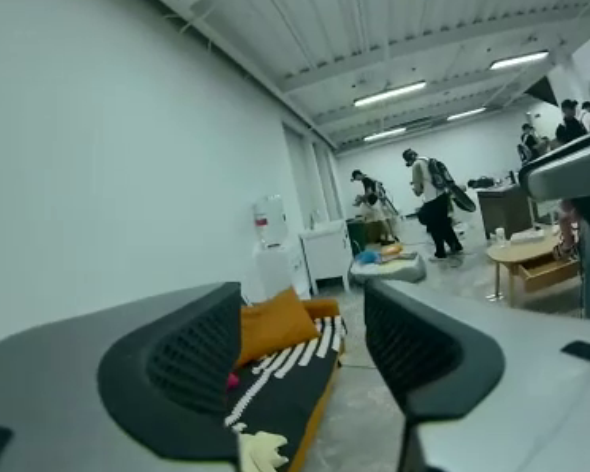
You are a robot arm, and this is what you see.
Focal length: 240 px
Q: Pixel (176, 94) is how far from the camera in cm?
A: 136cm
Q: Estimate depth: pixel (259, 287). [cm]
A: 211cm
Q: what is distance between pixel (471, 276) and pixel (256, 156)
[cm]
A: 261cm
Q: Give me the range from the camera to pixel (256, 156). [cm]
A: 238cm
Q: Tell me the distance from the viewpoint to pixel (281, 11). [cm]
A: 152cm
